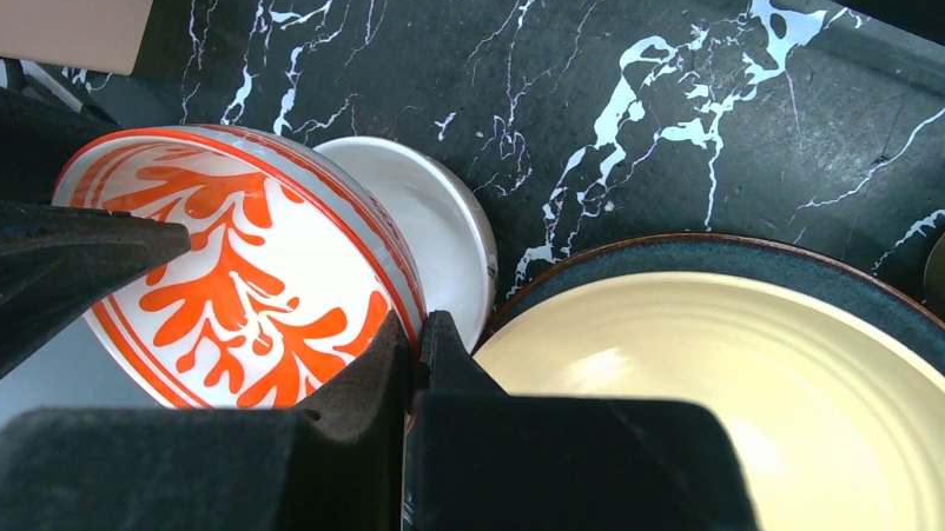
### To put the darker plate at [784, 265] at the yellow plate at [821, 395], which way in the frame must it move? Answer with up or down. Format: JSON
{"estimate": "down"}

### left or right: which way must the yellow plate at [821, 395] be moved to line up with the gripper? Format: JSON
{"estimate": "left"}

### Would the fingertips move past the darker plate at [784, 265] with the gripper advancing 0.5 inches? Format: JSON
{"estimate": false}

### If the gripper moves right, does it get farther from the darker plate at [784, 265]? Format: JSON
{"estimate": false}

